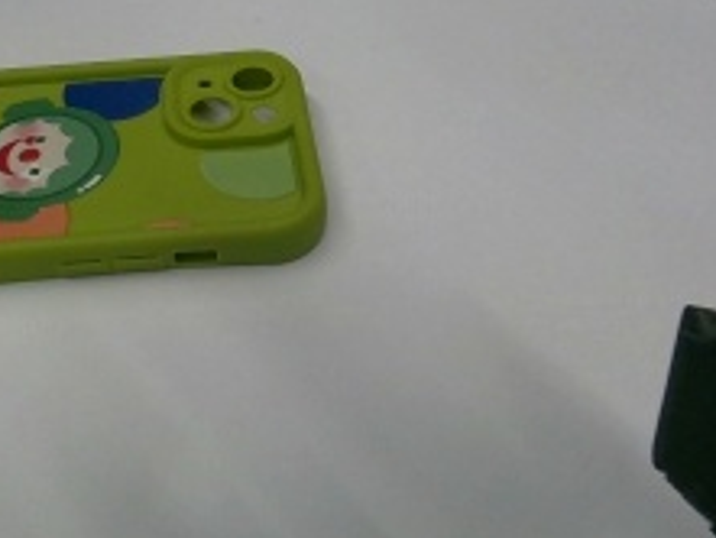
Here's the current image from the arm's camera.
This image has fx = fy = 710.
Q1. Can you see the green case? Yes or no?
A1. yes

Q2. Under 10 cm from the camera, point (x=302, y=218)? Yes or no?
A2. no

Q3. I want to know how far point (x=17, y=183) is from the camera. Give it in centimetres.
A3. 17.5 cm

